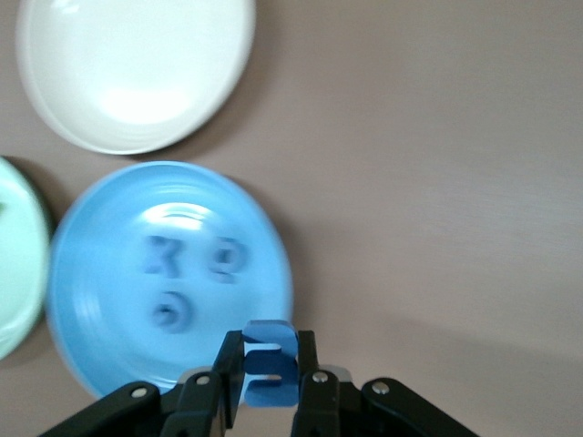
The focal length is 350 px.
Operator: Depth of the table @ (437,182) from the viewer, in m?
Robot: 0.250m or so.
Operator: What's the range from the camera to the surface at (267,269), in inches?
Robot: Its depth is about 10.4in.
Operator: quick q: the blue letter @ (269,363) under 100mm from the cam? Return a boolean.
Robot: False
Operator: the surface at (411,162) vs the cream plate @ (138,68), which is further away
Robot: Looks like the cream plate @ (138,68).
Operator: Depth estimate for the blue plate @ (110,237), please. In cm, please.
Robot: It's about 29.5cm away.
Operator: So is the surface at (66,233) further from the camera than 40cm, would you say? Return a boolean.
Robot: False
